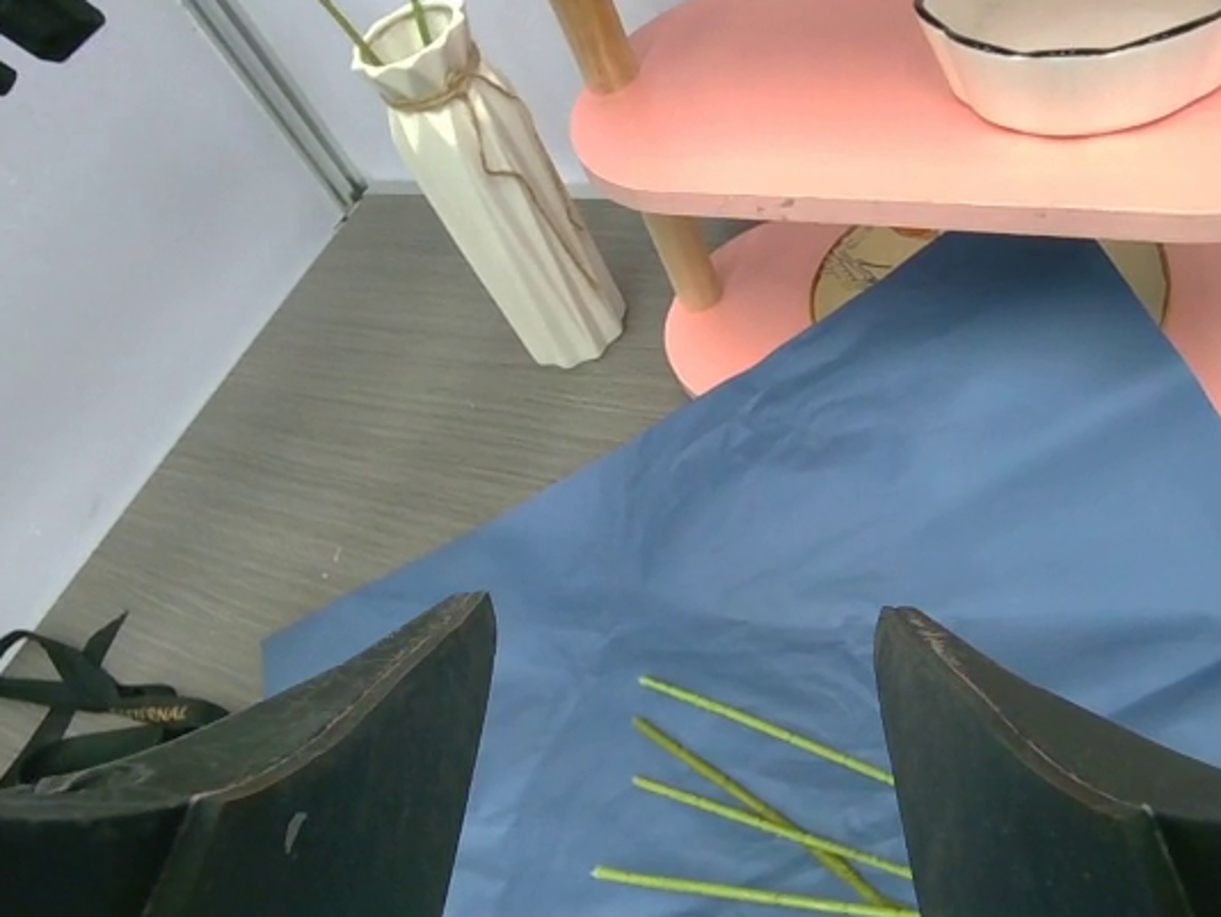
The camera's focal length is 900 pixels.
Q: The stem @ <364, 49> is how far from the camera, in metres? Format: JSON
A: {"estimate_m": 0.492}
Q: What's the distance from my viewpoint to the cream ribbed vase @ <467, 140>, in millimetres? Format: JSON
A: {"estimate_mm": 505}
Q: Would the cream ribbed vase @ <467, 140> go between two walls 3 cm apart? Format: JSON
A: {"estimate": false}
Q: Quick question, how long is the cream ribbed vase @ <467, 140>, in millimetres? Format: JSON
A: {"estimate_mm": 242}
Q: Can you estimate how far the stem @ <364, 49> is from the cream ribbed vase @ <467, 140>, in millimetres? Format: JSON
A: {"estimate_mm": 72}
